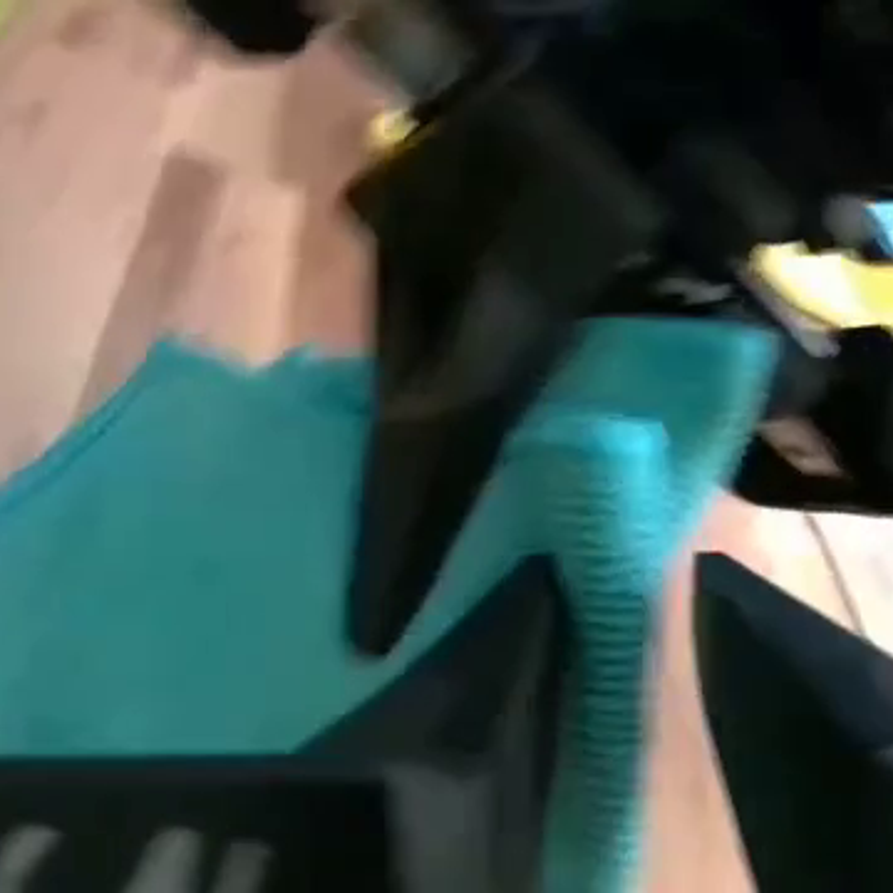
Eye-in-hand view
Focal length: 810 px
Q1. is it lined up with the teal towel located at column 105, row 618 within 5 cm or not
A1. No

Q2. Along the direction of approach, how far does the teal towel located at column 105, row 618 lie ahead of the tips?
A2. 0.037 m

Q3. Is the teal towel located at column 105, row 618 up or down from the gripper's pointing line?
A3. Down

